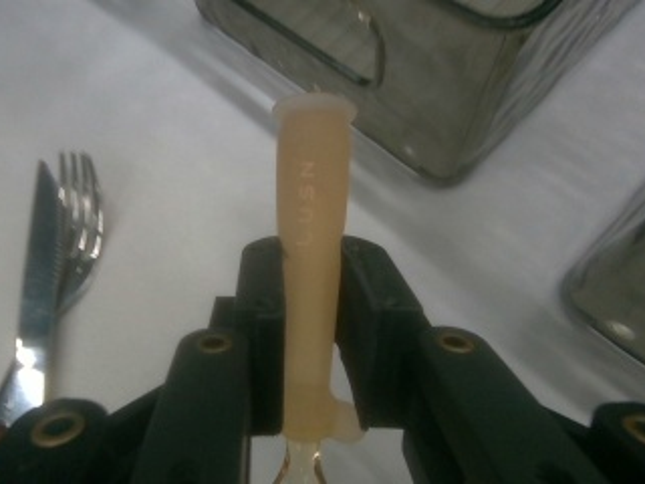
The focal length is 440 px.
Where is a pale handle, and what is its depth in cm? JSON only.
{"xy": [315, 115], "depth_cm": 8.4}
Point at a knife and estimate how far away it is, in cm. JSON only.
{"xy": [21, 394], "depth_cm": 15.6}
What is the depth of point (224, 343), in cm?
6.9
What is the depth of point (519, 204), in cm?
15.4
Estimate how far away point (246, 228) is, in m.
0.170
